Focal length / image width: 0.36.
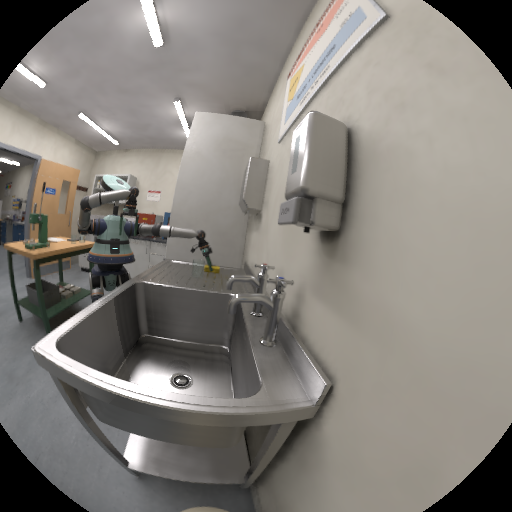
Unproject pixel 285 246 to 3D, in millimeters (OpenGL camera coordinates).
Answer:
(98, 32, -608)

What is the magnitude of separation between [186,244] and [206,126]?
44.09 inches

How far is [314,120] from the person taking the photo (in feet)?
0.88

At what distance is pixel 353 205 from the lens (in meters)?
0.28

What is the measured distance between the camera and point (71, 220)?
2.36 m

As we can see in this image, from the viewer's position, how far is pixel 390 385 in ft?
0.46

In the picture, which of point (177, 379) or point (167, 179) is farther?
point (167, 179)

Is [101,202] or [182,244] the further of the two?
[182,244]

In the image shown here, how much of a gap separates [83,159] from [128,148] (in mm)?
1160

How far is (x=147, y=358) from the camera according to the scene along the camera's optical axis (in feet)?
1.96

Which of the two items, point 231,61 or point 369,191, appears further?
point 231,61

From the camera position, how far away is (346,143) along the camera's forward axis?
28.4 cm

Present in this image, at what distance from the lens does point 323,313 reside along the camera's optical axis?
1.093 ft

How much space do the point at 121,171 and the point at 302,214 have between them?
14.625ft

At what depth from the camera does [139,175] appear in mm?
3118

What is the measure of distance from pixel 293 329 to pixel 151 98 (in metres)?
2.76

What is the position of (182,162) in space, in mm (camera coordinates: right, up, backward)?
(-650, 827, -1396)

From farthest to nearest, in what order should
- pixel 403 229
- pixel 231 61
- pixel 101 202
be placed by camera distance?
pixel 231 61
pixel 101 202
pixel 403 229

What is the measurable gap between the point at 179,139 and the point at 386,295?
12.132 ft

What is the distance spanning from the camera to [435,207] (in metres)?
0.13

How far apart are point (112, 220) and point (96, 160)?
13.027 feet

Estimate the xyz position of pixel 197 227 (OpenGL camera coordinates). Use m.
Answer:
(-0.500, 0.244, -1.509)

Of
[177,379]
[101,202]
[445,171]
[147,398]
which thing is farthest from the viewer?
[101,202]
